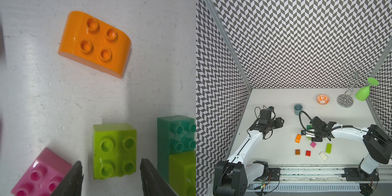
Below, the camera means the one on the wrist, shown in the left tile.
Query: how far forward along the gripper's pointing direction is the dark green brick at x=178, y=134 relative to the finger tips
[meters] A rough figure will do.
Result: Around 0.02 meters
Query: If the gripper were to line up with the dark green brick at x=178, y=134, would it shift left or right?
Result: Right
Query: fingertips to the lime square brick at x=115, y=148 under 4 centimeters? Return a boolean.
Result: True
